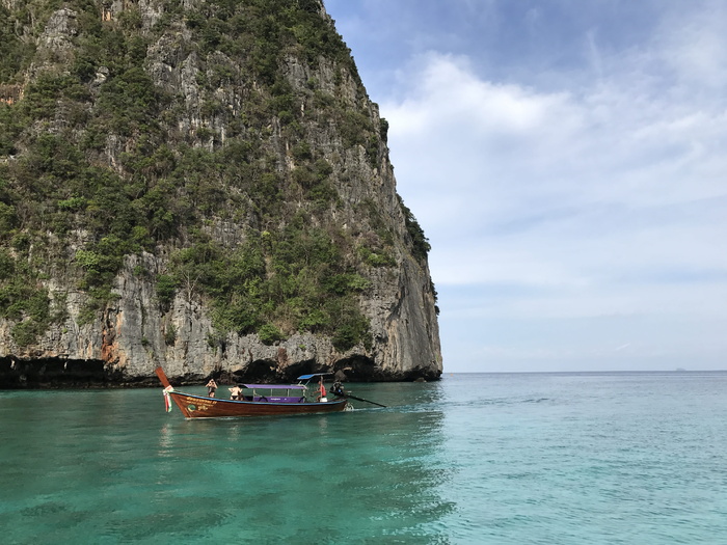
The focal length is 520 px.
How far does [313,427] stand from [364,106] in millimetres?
53081

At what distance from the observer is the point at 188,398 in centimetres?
2175

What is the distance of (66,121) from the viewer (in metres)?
46.4

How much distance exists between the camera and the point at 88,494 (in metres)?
10.9

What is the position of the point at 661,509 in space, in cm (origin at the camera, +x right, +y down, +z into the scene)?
(617, 491, 1086)

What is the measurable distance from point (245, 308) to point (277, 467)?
32898 mm

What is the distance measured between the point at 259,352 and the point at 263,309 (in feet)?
13.8

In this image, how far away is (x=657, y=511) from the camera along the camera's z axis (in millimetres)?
10695

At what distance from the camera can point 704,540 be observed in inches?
364

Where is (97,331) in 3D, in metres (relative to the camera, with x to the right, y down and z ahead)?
(-19.77, 4.39, 38.84)

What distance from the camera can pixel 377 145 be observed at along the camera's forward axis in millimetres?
64125

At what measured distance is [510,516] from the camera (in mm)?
10211

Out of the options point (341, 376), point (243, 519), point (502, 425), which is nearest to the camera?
point (243, 519)

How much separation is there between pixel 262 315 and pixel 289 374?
19.3ft

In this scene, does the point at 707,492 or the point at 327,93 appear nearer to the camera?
the point at 707,492

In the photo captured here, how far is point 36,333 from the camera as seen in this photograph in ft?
121

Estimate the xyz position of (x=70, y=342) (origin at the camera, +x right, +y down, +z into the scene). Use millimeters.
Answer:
(-21142, 5014, 37719)

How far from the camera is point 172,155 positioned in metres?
49.7

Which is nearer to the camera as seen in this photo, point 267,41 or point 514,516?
point 514,516

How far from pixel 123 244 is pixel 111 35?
82.0ft

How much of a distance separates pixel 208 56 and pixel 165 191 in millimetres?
18707

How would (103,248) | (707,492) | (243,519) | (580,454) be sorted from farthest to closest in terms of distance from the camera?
(103,248) > (580,454) > (707,492) > (243,519)

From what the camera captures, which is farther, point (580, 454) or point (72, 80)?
point (72, 80)
